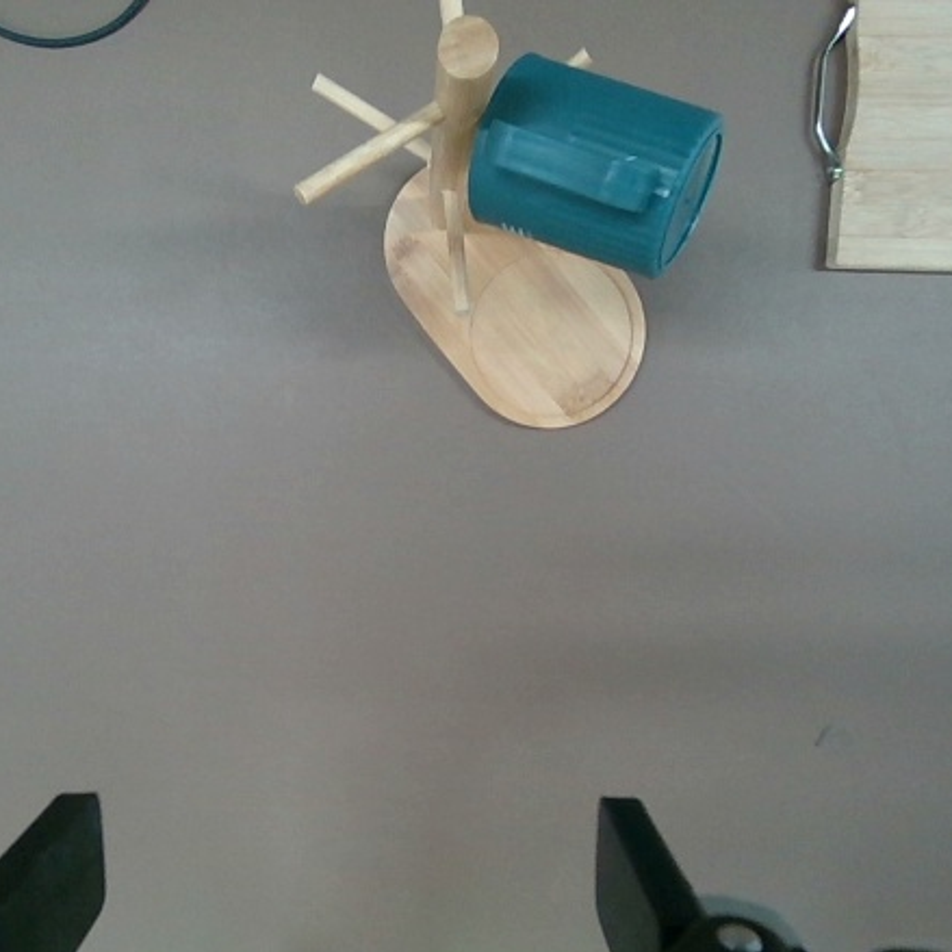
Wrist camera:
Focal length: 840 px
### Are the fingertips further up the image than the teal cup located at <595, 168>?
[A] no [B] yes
[A]

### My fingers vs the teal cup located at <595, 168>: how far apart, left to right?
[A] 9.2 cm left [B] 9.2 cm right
[B]

